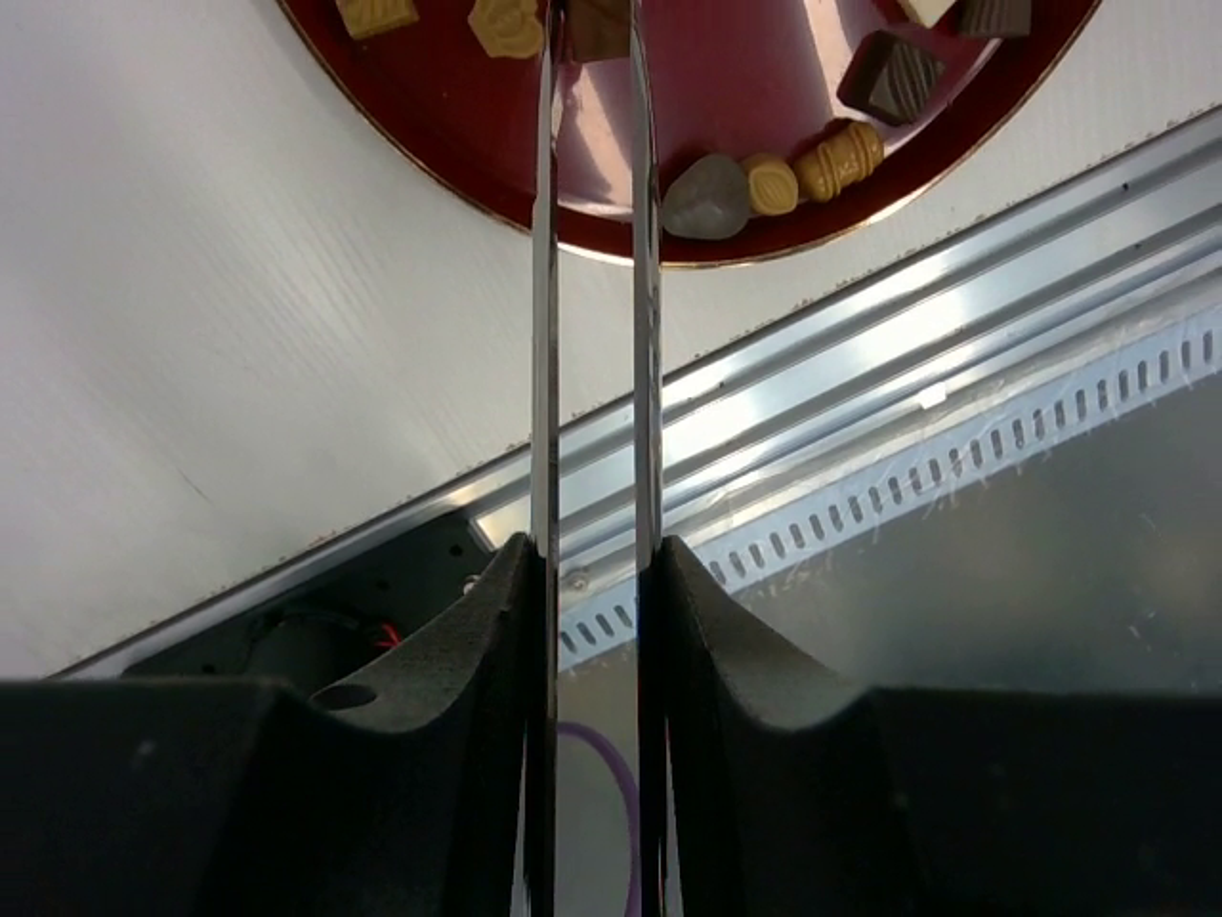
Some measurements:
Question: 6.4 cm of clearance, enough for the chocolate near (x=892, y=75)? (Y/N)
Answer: Y

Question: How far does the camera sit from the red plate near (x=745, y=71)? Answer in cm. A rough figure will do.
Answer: 27 cm

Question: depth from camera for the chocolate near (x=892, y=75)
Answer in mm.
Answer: 266 mm

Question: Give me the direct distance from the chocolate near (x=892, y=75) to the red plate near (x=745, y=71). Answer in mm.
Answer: 52 mm

